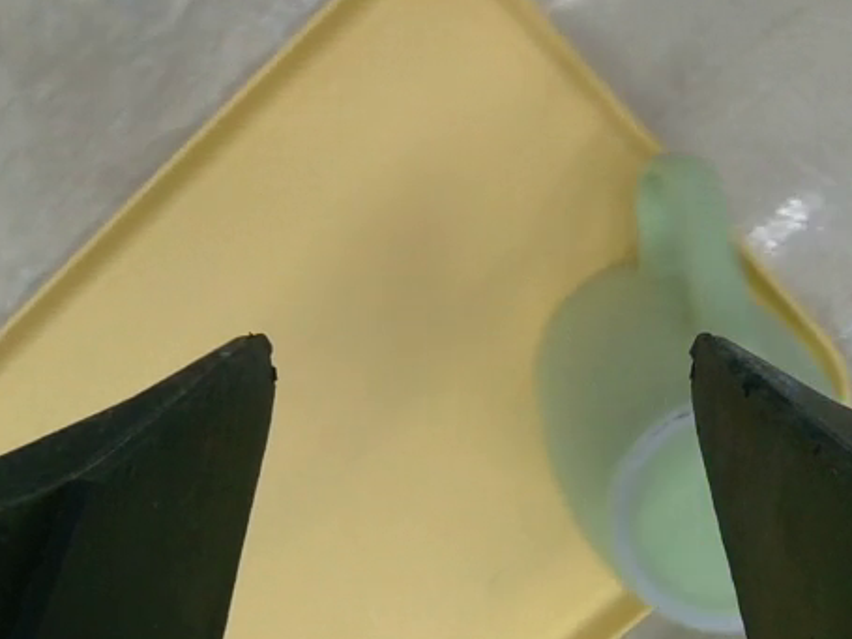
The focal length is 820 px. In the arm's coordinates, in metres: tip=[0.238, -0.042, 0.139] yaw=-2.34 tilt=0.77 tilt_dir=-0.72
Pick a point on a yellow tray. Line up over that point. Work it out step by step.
Yellow tray: at (386, 208)
Going straight down, the gripper lands at: (496, 318)
Error right in the image ≈ -0.036 m
Error up in the image ≈ 0.037 m
Image right, in the arm's axes = (cos(yaw), sin(yaw)) = (cos(-2.34), sin(-2.34)) = (-0.696, -0.718)
Image up, in the arm's axes = (-sin(yaw), cos(yaw)) = (0.718, -0.696)
Move = error right × image right + error up × image up = -0.036 × (-0.696, -0.718) + 0.037 × (0.718, -0.696) = (0.052, 0.000) m
Target = tip + move = (0.238, -0.042) + (0.052, 0.000) = (0.290, -0.042) m
Distance to move = √(0.052² + 0.000²) = 0.052 m
Lined up before the move (within 0.02 m)? 0.052 ≥ 0.02, so no
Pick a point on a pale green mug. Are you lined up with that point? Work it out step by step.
Pale green mug: at (633, 315)
Going straight down, the gripper lands at: (496, 318)
Error right in the image ≈ 0.042 m
Error up in the image ≈ 0.004 m
Image right, in the arm's axes = (cos(yaw), sin(yaw)) = (cos(-2.34), sin(-2.34)) = (-0.696, -0.718)
Image up, in the arm's axes = (-sin(yaw), cos(yaw)) = (0.718, -0.696)
Move = error right × image right + error up × image up = 0.042 × (-0.696, -0.718) + 0.004 × (0.718, -0.696) = (-0.026, -0.033) m
Target = tip + move = (0.238, -0.042) + (-0.026, -0.033) = (0.212, -0.075) m
Distance to move = √((-0.026)² + (-0.033)²) = 0.042 m
Lined up (within 0.02 m)? 0.042 ≥ 0.02, so no
